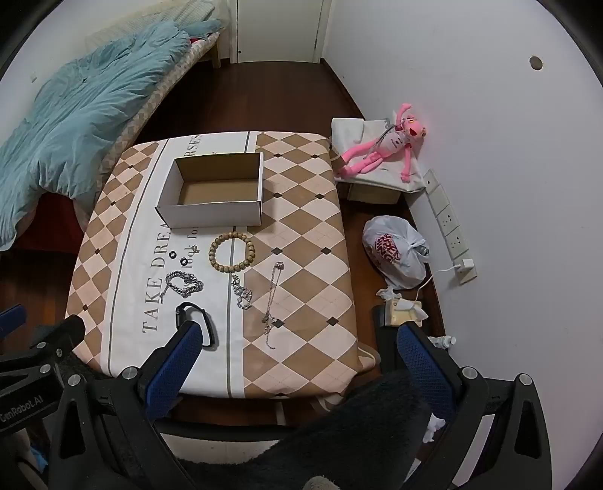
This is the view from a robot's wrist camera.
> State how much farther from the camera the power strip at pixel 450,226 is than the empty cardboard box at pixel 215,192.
By about 10.0 inches.
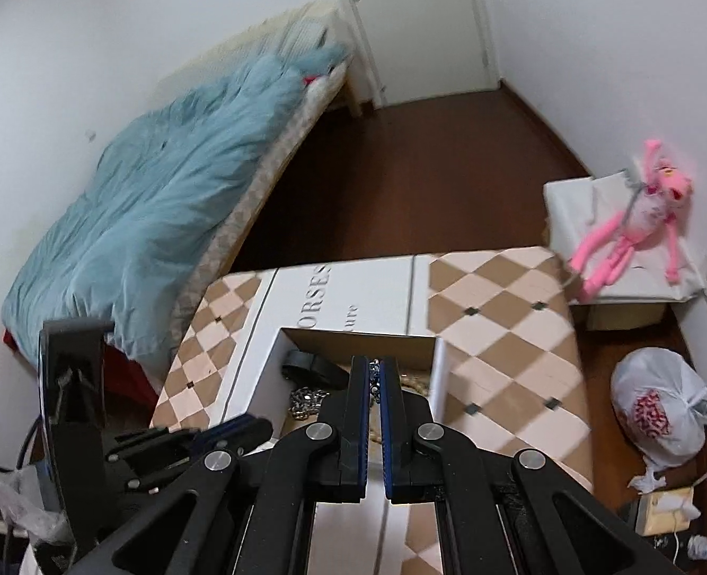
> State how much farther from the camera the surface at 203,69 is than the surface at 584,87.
By about 41.8 inches.
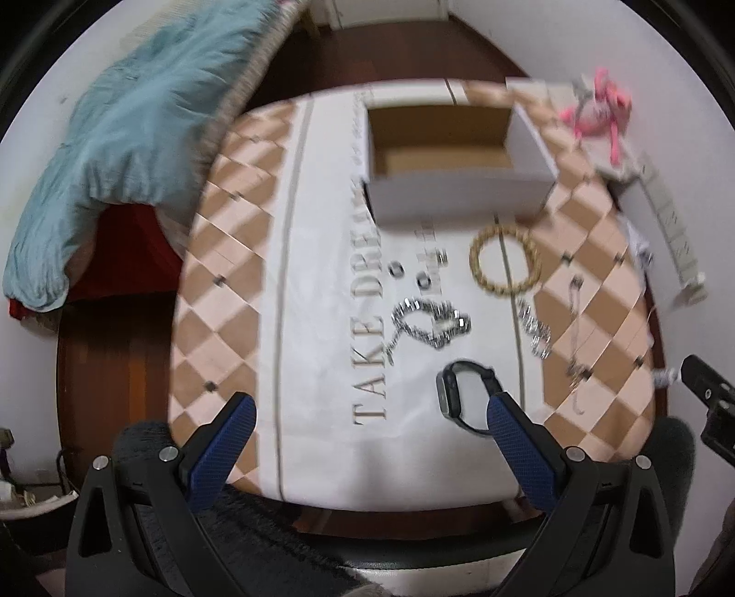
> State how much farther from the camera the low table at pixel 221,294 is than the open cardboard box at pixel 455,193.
By about 1.5 inches.
